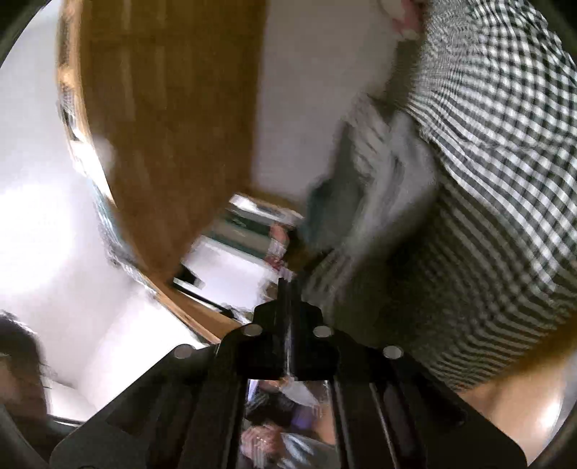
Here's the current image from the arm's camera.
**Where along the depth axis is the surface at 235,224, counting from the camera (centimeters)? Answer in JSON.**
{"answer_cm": 272.2}

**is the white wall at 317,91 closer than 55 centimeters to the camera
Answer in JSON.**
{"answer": false}

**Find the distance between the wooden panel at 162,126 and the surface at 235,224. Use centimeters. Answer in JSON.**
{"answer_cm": 195.5}

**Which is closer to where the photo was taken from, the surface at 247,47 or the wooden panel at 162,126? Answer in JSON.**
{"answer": "wooden panel at 162,126"}

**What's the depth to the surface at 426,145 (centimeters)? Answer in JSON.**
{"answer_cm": 20.9}

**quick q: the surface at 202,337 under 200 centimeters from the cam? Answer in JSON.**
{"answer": true}

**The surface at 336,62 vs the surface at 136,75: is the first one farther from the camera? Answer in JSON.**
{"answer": true}

